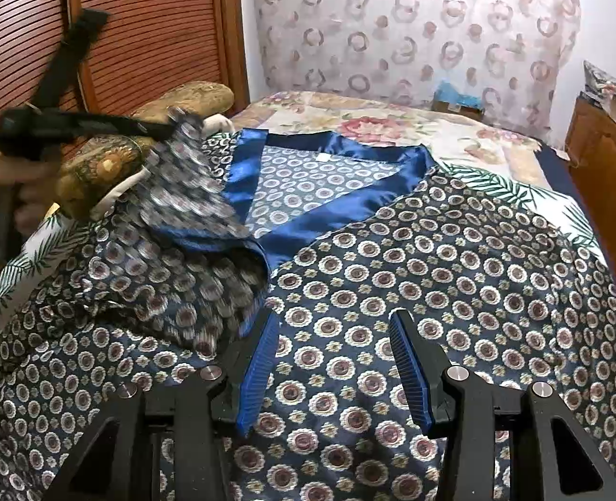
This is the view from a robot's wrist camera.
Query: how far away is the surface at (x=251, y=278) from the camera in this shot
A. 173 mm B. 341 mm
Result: A
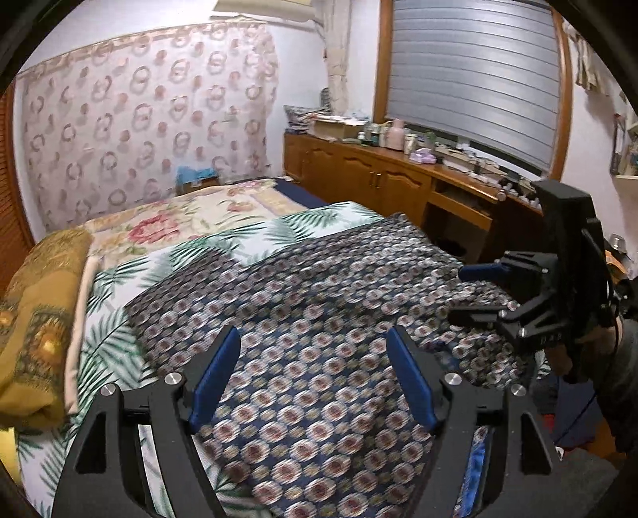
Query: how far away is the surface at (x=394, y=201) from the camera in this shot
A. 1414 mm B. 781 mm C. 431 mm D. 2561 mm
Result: A
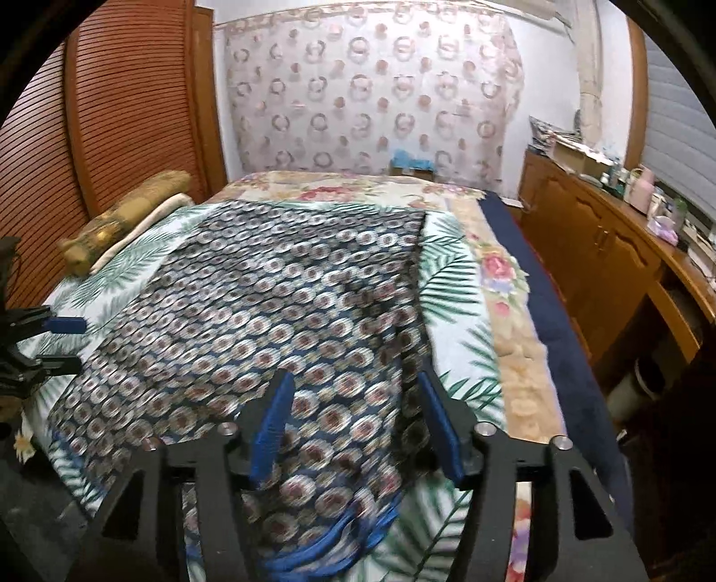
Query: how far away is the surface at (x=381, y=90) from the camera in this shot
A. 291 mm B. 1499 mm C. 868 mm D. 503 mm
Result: B
